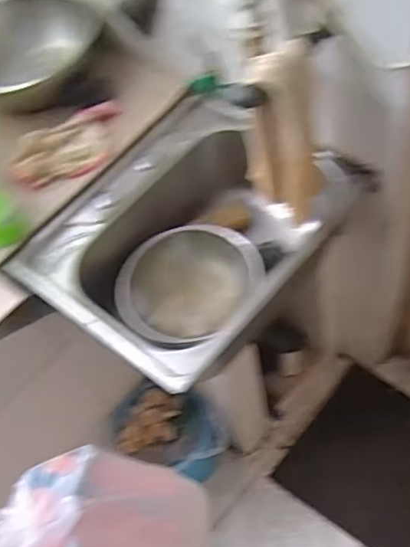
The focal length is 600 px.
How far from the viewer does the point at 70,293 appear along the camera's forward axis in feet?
3.170

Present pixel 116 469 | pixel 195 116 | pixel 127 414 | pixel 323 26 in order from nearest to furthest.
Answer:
1. pixel 116 469
2. pixel 323 26
3. pixel 195 116
4. pixel 127 414

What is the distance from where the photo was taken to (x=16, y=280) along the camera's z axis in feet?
3.236

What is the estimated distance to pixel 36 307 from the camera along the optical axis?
97.7 centimetres

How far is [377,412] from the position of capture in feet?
4.449

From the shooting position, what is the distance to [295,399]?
4.732 feet

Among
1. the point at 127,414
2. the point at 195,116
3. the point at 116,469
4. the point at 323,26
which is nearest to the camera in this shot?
the point at 116,469

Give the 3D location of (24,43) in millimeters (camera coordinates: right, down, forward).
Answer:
(-335, -419, 1194)

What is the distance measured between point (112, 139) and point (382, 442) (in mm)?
875

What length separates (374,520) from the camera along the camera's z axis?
4.229ft

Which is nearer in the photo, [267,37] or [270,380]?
[267,37]

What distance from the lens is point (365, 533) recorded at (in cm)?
128.5

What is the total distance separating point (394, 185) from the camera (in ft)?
3.243

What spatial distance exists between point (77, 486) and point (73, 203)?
76.8 centimetres

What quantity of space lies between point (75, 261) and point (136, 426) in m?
0.457

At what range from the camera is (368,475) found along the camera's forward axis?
1.323m

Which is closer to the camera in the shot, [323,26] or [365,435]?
[323,26]

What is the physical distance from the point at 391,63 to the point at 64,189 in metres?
0.559

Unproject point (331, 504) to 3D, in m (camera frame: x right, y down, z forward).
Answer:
(0.297, 0.541, 1.331)

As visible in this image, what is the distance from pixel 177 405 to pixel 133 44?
0.740m

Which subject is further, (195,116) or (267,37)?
(195,116)

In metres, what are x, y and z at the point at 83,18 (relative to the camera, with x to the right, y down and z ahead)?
(-0.221, -0.458, 1.182)

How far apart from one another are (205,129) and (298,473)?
807mm
